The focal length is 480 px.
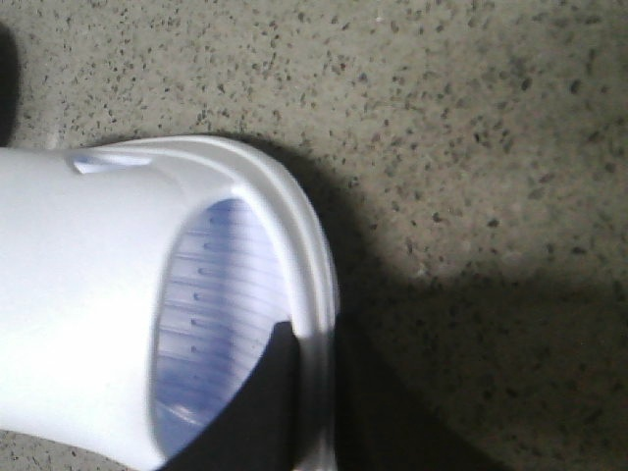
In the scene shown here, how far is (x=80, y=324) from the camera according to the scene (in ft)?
0.40

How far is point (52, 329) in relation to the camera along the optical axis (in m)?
0.12

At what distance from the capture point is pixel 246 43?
0.16 metres

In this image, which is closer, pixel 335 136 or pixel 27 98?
pixel 335 136

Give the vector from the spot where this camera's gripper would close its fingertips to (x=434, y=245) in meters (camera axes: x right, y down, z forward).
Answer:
(0.030, -0.026, 0.010)

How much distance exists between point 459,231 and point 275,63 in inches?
3.19

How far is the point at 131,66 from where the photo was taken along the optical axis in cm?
19.5

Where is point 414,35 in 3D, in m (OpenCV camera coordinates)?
(0.026, -0.052, 0.132)

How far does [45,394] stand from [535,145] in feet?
0.45

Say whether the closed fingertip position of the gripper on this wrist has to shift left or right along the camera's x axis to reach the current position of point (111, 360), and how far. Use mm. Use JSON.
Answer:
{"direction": "left", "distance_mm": 51}

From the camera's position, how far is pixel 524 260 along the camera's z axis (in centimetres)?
11.6

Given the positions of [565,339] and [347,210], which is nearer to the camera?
[565,339]

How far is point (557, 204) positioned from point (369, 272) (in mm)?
51

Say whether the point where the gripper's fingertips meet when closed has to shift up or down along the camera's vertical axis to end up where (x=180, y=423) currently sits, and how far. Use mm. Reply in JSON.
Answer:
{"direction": "down", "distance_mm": 25}

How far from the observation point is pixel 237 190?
4.86 inches

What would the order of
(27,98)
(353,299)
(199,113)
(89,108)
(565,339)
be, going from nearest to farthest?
1. (565,339)
2. (353,299)
3. (199,113)
4. (89,108)
5. (27,98)

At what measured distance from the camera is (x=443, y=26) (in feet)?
0.42

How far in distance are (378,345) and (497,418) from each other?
34mm

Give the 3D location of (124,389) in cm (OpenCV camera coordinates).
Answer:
(-4.7, 4.0, 11.8)

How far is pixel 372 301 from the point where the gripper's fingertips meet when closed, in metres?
0.03

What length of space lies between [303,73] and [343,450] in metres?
0.12

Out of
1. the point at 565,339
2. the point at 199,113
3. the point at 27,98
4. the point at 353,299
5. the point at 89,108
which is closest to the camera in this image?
the point at 565,339

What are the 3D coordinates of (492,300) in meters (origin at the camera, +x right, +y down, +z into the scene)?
(0.043, 0.019, 0.119)

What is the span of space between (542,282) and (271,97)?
9.8 cm

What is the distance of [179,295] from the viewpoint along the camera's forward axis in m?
0.15

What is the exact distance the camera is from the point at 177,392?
14.6 cm

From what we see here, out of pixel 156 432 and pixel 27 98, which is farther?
pixel 27 98
